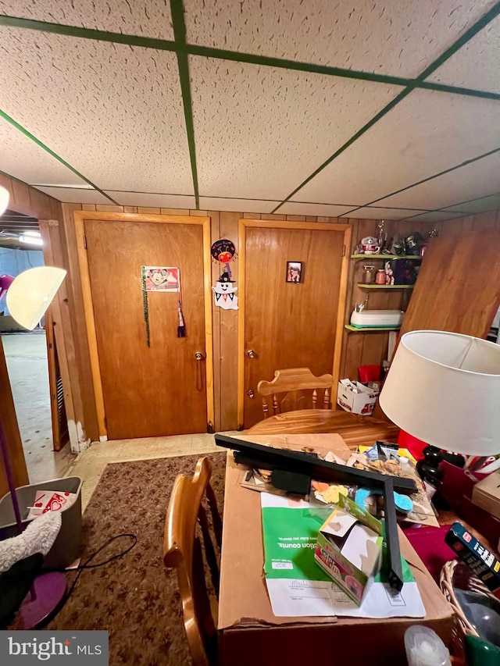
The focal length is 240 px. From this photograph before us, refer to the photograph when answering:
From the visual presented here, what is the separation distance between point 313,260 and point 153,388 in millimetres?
1940

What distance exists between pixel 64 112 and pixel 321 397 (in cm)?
274

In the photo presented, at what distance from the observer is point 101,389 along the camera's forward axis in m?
2.23

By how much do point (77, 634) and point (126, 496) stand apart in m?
0.78

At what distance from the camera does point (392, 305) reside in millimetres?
2414

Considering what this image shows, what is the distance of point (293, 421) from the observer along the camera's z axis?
156cm

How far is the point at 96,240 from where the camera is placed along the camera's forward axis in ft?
6.50

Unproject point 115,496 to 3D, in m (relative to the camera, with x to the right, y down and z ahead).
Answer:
(-1.00, 1.21, 1.79)

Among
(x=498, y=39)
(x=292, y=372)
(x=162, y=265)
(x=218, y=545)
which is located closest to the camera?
(x=498, y=39)

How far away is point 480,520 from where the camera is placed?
86 centimetres

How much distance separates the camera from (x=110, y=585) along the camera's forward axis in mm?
1270

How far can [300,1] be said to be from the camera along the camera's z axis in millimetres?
485

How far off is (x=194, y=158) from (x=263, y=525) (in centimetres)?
151

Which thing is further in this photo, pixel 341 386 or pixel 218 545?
pixel 341 386

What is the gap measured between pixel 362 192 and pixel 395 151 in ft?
1.73

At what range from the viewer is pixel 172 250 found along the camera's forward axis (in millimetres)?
2080

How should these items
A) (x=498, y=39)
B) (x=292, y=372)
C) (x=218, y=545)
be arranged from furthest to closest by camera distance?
(x=292, y=372), (x=218, y=545), (x=498, y=39)

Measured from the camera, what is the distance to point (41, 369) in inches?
172

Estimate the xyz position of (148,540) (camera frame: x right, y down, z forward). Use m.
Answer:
(-0.62, 1.28, 1.49)

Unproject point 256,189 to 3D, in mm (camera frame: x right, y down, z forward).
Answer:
(42, -912, 1527)

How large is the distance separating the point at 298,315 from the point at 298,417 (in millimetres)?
1037

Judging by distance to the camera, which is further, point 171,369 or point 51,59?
point 171,369
